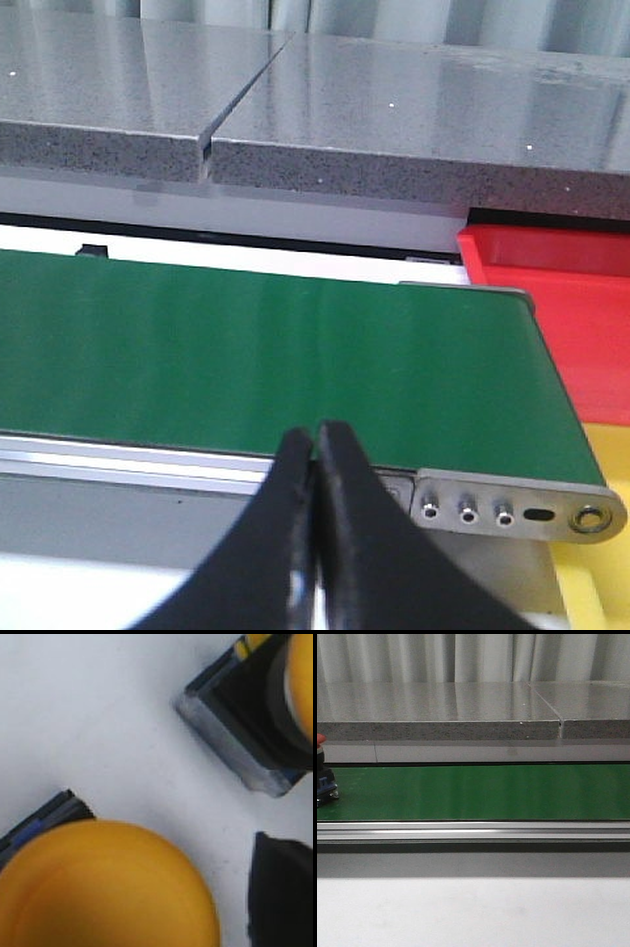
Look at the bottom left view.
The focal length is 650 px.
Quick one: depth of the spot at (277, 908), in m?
0.12 metres
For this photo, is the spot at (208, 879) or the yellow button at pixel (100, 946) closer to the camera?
The yellow button at pixel (100, 946)
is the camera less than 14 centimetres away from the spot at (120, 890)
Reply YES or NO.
YES
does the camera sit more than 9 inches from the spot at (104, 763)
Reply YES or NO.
NO
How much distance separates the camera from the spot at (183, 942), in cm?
11 centimetres
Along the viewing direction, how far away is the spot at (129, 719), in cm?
18 centimetres
